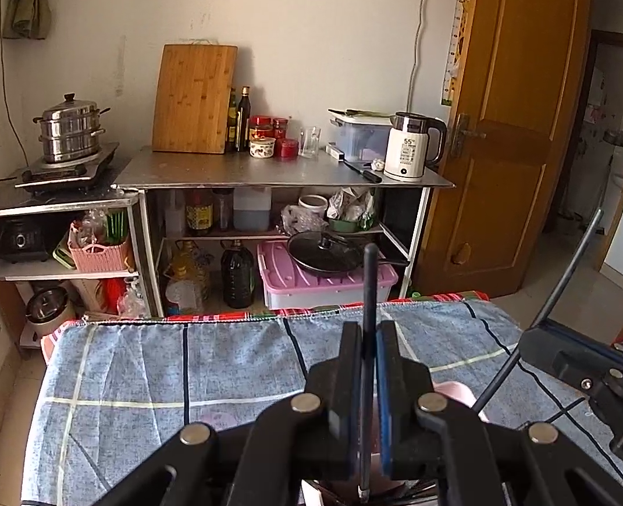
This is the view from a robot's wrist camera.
Input: how much further is the surface at x=434, y=78 than the surface at x=187, y=370 from the cam
Output: 41.9 in
Input: the depth at the surface at x=208, y=102?
Output: 50.7 in
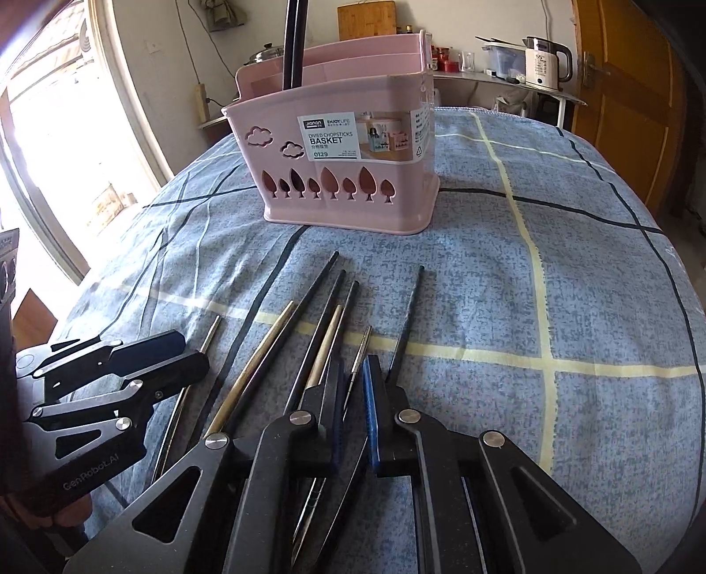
Input: the depth at the surface at x=491, y=240?
Output: 6.4 in
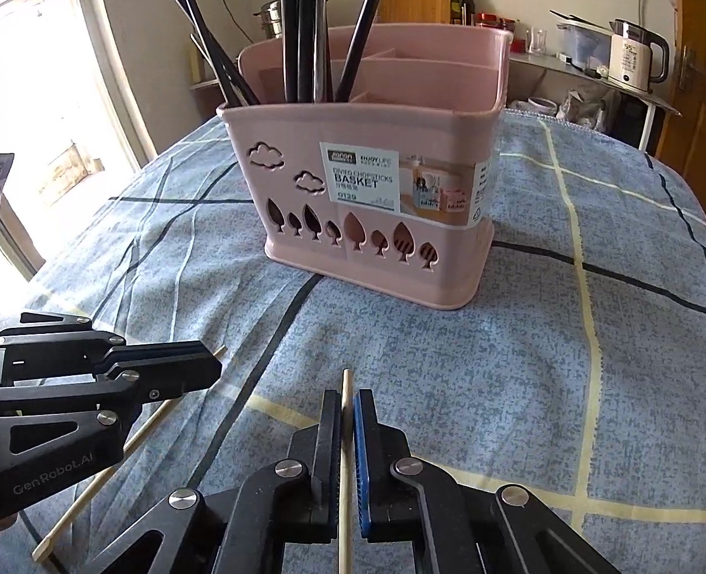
Input: the depth at the surface at x=495, y=456?
Output: 4.9 in
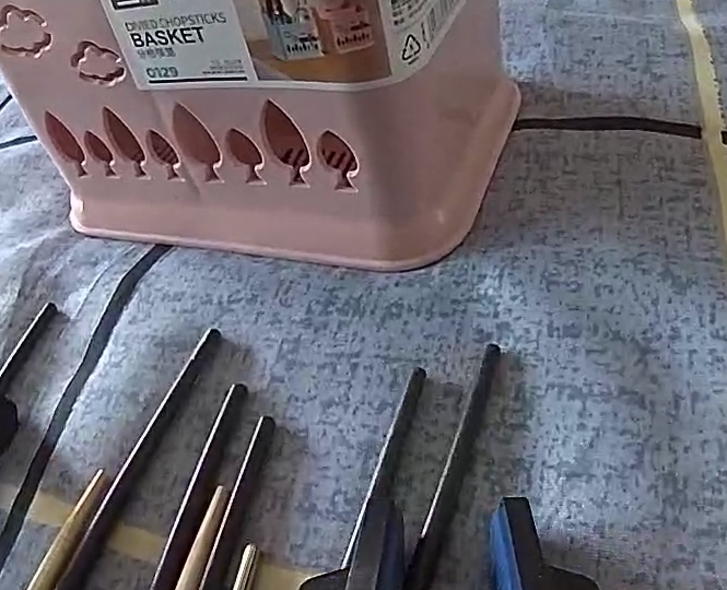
Input: the depth at the surface at x=23, y=357?
Output: 7.3 in
